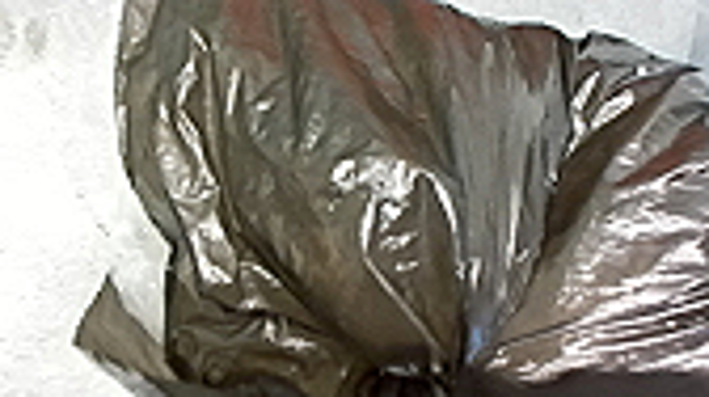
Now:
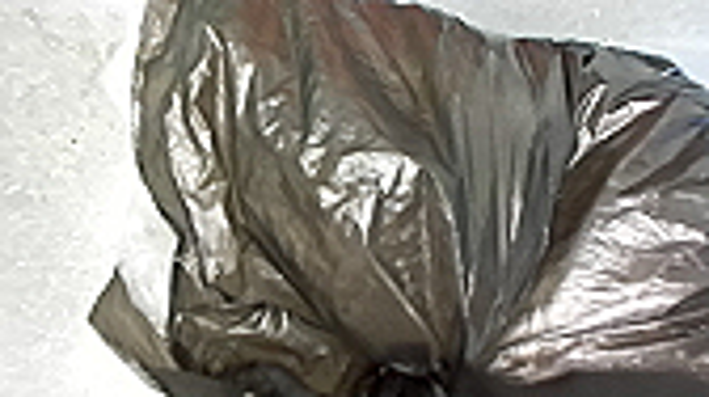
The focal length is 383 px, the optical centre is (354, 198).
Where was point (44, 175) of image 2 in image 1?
out of view
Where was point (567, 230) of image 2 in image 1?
moved
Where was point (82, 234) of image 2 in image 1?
out of view
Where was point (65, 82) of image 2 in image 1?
out of view
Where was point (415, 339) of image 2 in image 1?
moved
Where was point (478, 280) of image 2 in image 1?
moved
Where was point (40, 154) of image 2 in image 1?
out of view
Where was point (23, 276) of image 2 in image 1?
out of view
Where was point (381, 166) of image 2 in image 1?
moved
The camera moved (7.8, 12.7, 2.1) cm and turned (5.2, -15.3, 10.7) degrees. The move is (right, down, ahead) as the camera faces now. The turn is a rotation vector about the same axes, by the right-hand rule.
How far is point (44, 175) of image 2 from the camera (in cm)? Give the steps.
Match in image 1: out of view, so can't triangulate
Estimated depth ≈ 61.9 cm
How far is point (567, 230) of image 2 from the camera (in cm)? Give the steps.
Match in image 1: it moved, so can't triangulate
Estimated depth ≈ 12.3 cm
